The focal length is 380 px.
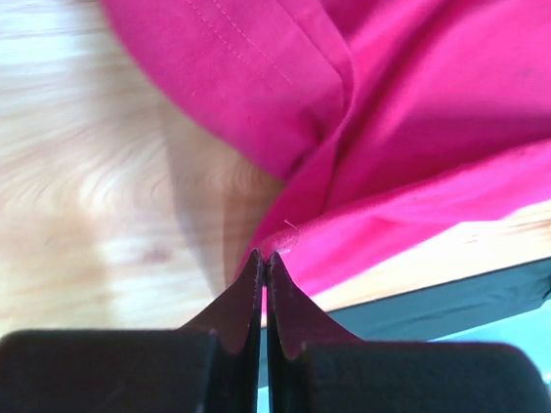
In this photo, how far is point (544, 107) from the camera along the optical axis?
0.752 ft

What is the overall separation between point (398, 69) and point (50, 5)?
0.144 metres

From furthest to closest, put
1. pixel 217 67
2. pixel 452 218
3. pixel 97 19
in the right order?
pixel 452 218, pixel 217 67, pixel 97 19

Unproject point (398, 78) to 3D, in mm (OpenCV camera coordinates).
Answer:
(58, -61, 182)

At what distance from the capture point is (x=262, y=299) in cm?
9.9

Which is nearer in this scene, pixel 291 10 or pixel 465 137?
pixel 291 10

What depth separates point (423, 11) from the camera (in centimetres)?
16.3

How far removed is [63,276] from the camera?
8.42 inches

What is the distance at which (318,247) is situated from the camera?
0.806 ft

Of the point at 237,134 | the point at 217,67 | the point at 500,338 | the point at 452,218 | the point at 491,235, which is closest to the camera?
the point at 217,67

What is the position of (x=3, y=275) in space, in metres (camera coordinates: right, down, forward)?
(-0.147, 0.037, 0.200)

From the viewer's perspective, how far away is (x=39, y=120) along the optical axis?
0.150 meters

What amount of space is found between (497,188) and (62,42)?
259 millimetres

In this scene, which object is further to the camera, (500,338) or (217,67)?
(500,338)

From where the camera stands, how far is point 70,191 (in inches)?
6.97

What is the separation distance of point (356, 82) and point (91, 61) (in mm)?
111

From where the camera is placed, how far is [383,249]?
27.7 cm

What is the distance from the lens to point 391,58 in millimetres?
177

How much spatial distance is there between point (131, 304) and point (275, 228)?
112mm

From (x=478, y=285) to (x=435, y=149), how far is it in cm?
23.4

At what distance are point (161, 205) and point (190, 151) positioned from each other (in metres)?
0.037

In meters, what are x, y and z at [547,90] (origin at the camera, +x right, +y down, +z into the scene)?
(0.157, -0.067, 0.220)

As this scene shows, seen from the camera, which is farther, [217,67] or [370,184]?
[370,184]
